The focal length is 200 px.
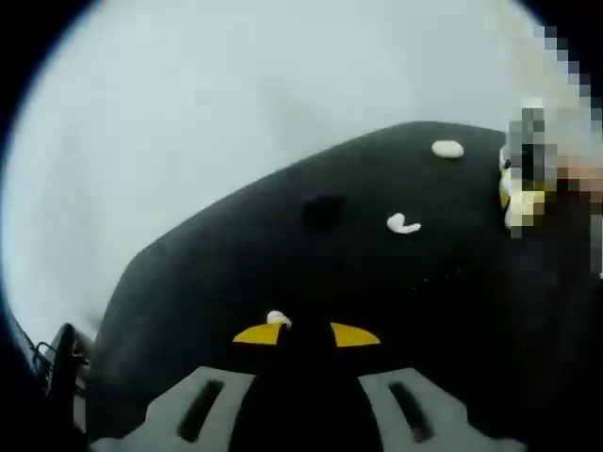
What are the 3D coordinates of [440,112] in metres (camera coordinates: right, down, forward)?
(0.525, -0.473, 0.551)

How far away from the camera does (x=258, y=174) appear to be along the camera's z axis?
1.781 ft

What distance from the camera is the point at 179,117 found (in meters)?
0.380

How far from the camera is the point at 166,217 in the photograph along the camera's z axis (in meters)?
0.475

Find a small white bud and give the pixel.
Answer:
(278,320)

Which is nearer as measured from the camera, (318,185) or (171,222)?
(318,185)

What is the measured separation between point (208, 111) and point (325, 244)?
479mm

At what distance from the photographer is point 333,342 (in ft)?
0.278

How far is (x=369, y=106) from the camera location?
572 mm

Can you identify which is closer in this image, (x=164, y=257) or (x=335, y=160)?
(x=164, y=257)

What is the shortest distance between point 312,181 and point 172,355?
354 mm

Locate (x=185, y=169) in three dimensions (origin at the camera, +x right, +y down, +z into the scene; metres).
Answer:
(-0.334, -0.169, 0.450)

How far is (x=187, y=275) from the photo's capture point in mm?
239

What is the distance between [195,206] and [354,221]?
47.5 centimetres

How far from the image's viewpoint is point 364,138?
1.858 ft

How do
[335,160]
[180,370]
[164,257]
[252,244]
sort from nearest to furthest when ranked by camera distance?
[180,370]
[252,244]
[164,257]
[335,160]

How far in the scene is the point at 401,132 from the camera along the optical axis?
53.1cm

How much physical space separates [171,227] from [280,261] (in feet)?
1.553
